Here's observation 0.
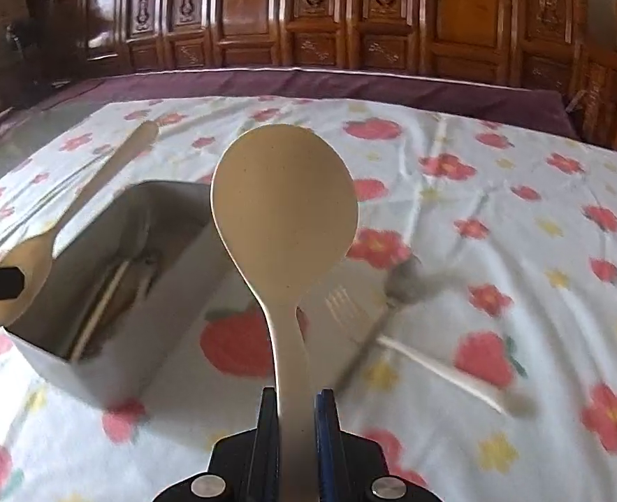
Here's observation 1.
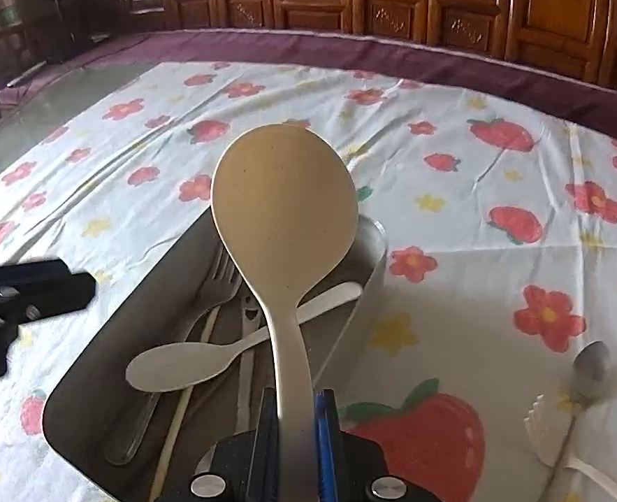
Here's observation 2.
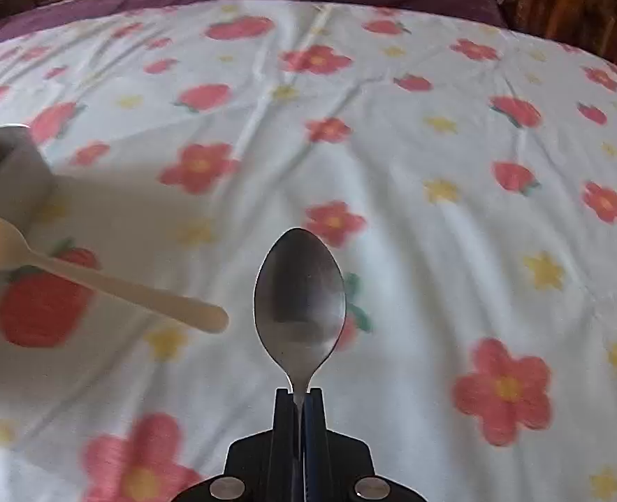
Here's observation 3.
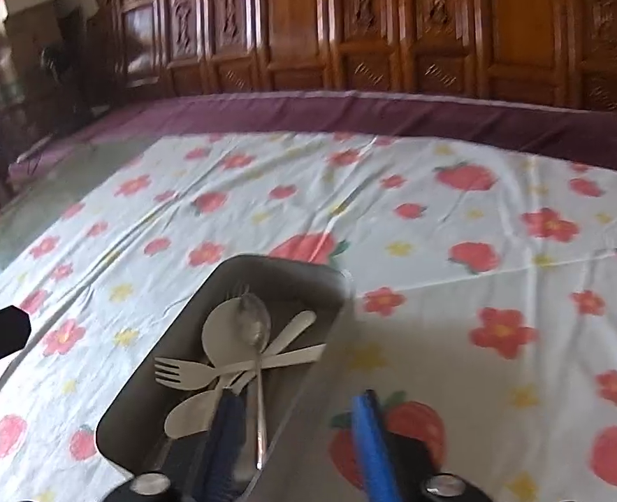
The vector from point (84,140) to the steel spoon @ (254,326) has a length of 139.5 cm.
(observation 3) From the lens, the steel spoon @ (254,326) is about 33.6 cm away.
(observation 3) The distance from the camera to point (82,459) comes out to 28.3 cm.
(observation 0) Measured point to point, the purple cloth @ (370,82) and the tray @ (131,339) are 103.4 cm apart.
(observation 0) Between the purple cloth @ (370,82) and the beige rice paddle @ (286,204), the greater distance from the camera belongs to the purple cloth.
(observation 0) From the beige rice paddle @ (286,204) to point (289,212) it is 0.3 cm.
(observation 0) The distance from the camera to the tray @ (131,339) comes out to 25.9 cm.
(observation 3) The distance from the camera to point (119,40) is 159.9 cm.
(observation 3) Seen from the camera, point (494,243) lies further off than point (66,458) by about 13.7 cm.
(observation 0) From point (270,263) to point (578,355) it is 26.3 cm.
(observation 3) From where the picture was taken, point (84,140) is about 139.5 cm away.
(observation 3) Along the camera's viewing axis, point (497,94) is 108.9 cm out.
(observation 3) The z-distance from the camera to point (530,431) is 25.4 cm.
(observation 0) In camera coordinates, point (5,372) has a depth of 29.4 cm.
